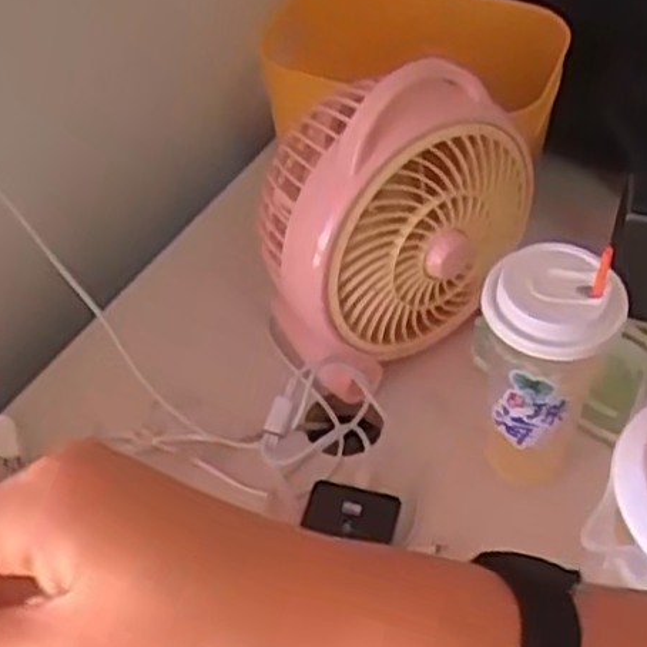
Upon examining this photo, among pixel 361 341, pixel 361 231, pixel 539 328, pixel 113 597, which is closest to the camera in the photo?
pixel 113 597

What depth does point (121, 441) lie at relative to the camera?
768 mm

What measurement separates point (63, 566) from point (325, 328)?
1.583 ft

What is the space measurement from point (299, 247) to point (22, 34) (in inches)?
22.70

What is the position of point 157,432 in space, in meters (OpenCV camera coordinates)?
(-0.125, 0.083, 0.757)

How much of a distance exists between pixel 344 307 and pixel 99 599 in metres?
0.470

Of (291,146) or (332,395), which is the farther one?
(332,395)

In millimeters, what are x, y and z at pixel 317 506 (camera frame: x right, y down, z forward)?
(-4, 133, 713)

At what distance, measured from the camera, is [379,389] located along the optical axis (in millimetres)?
773

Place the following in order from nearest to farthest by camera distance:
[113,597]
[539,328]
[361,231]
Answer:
[113,597] < [539,328] < [361,231]

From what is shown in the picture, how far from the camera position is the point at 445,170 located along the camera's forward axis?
0.689 meters

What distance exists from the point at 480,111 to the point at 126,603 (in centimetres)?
52.6

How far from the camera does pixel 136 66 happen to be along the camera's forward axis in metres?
1.102

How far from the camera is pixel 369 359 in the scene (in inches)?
29.82

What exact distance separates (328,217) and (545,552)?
0.288m

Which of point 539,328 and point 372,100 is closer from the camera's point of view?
point 539,328

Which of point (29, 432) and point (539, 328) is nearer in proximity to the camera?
point (539, 328)

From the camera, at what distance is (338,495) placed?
28.03 inches

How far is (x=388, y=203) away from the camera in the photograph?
2.220 feet

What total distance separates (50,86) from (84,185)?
185 mm

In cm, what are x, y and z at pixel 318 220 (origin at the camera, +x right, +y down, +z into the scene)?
(-0.3, -7.1, 68.5)

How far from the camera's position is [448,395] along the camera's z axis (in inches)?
31.31

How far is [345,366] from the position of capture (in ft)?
2.447
